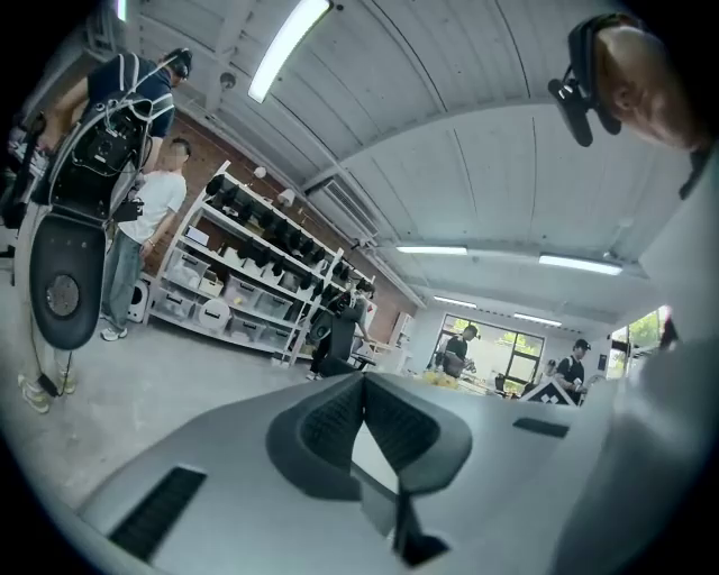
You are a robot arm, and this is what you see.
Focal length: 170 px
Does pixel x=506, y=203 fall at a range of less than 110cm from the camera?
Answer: no
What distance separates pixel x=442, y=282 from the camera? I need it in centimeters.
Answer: 427.5cm
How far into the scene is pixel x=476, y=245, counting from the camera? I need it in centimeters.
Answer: 233.8cm
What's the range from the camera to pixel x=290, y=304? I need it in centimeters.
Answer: 221.7cm
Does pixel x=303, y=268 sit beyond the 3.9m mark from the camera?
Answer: no
